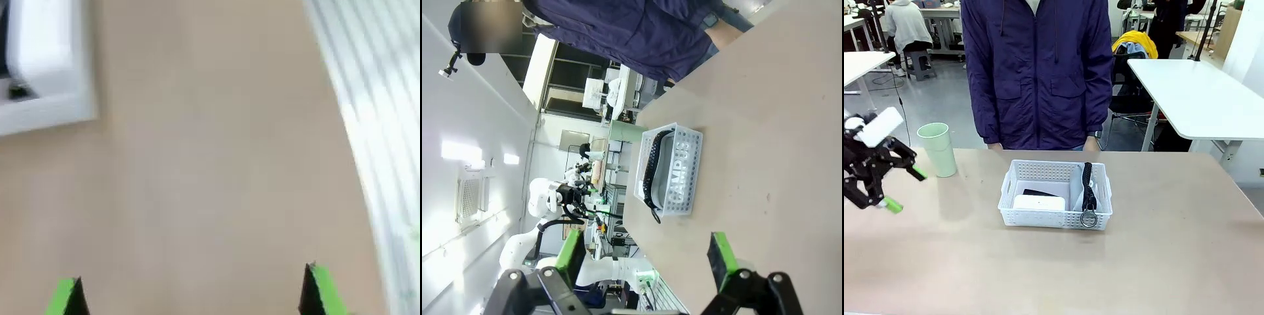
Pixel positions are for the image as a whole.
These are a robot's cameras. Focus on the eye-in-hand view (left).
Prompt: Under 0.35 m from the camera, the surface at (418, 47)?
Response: no

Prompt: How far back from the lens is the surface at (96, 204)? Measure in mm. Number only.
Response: 343

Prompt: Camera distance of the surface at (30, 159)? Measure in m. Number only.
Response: 0.355

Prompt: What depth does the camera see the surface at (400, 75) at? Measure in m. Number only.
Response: 0.518

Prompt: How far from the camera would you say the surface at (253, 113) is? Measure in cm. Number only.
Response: 36.2

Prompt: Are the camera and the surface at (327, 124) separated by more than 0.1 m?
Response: yes

